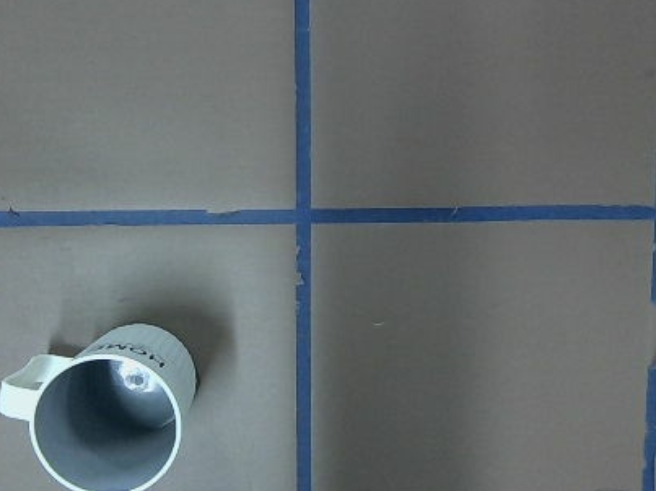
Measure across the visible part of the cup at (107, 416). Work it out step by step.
True span ~ 10.1 cm
Edges: (32, 443), (196, 386)
Span in the image = sqrt((196 - 32)**2 + (443 - 386)**2) = 174 px
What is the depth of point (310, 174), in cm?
49.8
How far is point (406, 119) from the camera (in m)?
0.495
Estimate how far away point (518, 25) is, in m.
0.490
